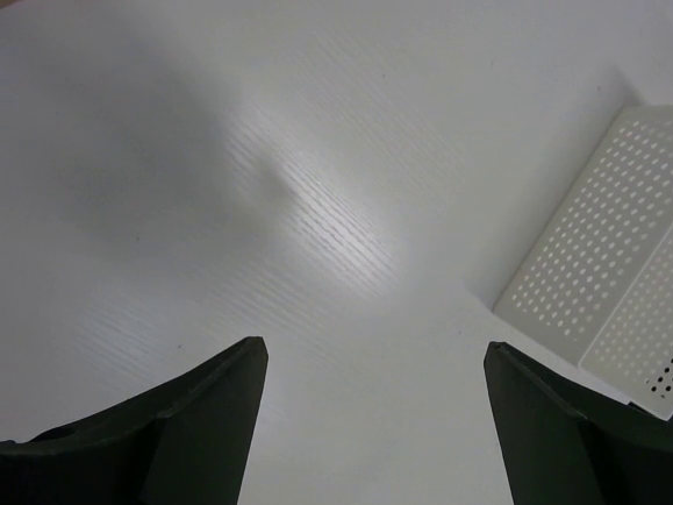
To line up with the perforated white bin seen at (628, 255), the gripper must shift right.
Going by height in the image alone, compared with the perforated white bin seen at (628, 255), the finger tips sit lower.
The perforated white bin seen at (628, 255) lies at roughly 12 inches from the camera.
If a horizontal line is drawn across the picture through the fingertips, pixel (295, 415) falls below it.
